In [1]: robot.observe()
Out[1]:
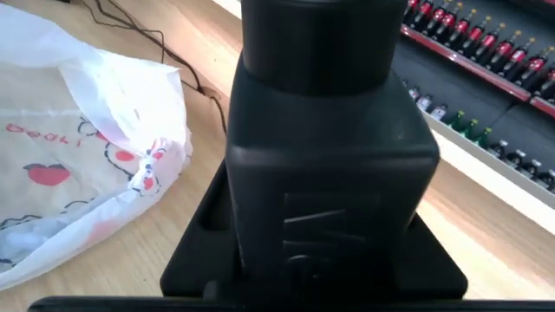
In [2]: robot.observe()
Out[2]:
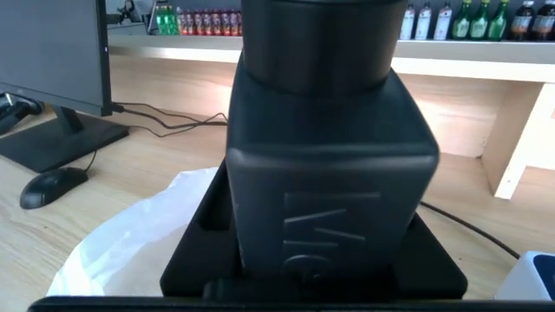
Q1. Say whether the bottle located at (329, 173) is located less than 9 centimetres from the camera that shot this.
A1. Yes.

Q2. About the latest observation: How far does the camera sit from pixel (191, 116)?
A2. The depth of pixel (191, 116) is 64.9 centimetres.

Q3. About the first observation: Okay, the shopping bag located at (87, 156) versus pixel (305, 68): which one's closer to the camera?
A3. In the comparison between the shopping bag located at (87, 156) and pixel (305, 68), the closer to the camera is pixel (305, 68).

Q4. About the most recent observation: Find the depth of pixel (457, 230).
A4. The range from the camera to pixel (457, 230) is 32.1 centimetres.

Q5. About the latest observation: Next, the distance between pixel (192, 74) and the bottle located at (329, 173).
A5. The straight-line distance between pixel (192, 74) and the bottle located at (329, 173) is 60.9 centimetres.

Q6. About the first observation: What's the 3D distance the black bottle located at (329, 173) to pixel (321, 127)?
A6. The segment joining the black bottle located at (329, 173) and pixel (321, 127) has a length of 0.9 centimetres.

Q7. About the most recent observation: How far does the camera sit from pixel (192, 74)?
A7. The camera is separated from pixel (192, 74) by 60.1 centimetres.

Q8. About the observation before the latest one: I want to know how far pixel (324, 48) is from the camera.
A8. Relative to the camera, pixel (324, 48) sits at a depth of 5.2 centimetres.

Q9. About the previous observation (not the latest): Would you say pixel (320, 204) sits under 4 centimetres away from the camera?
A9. No.

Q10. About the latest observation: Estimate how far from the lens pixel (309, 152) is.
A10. The estimated depth of pixel (309, 152) from the camera is 4.9 centimetres.

